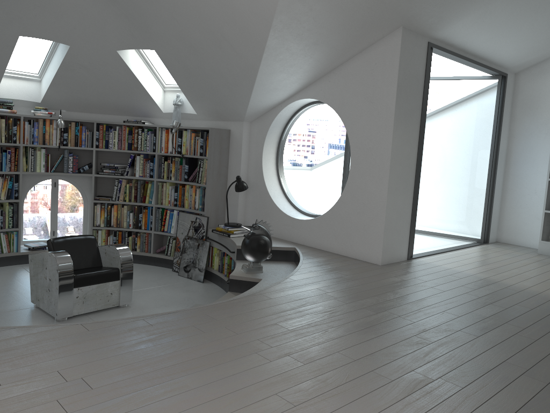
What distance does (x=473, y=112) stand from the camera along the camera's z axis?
2691 cm

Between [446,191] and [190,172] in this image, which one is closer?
[190,172]

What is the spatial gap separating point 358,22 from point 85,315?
3.99 metres

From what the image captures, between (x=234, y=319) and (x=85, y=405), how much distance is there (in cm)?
125

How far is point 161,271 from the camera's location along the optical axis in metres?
6.74

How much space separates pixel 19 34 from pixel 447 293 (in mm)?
5349

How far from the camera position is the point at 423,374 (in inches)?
100

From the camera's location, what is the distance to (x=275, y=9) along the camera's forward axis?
13.3 feet

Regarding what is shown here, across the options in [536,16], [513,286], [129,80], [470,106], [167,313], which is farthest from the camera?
[470,106]

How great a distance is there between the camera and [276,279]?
481 centimetres

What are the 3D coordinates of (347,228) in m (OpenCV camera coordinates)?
(0.81, 0.41, 5.32)

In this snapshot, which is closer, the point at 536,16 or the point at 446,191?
the point at 536,16

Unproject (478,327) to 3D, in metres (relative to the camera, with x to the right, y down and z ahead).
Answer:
(1.42, 0.94, 3.32)

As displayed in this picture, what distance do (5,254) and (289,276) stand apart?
14.2 ft

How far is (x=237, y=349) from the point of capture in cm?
269

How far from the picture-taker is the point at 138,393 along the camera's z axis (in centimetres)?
215

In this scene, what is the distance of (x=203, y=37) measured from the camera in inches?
197

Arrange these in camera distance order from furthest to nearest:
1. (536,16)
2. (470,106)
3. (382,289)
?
(470,106) > (536,16) > (382,289)

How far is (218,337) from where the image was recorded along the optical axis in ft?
9.32

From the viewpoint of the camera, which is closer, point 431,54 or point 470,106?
point 431,54

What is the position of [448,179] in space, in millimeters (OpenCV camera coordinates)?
(10004, -708, 27411)

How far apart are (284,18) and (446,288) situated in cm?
281

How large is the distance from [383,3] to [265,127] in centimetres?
242
